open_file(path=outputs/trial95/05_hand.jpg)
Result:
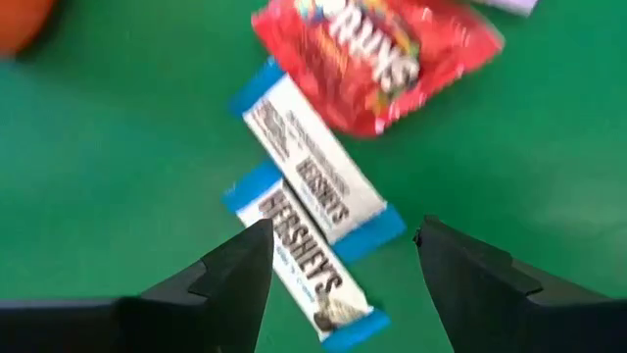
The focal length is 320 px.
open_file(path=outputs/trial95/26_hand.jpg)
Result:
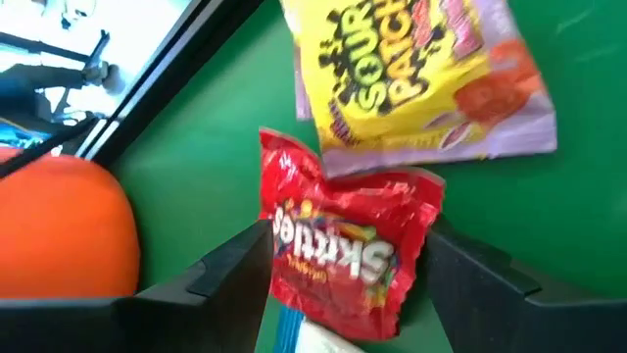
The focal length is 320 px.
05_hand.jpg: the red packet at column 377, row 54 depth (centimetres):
12
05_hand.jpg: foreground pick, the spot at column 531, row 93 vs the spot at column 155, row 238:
spot at column 531, row 93
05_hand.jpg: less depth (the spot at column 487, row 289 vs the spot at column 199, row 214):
spot at column 487, row 289
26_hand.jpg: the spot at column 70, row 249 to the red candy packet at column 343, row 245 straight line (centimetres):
17
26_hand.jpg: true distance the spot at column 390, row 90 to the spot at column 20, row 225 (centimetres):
20
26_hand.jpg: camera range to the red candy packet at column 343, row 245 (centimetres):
11
